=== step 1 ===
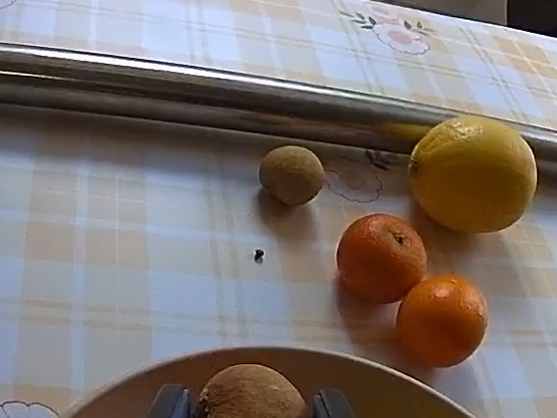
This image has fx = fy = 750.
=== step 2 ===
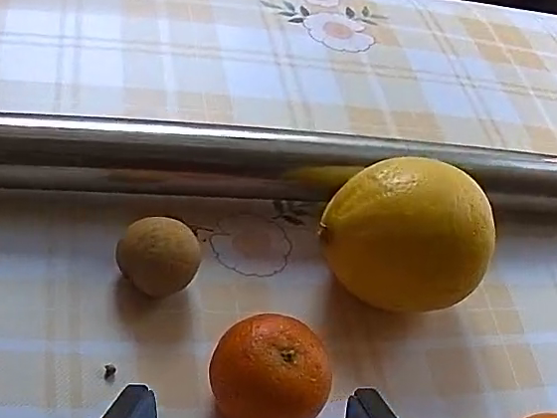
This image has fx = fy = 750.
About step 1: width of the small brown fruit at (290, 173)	0.029 meters
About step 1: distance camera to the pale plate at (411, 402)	0.252 meters
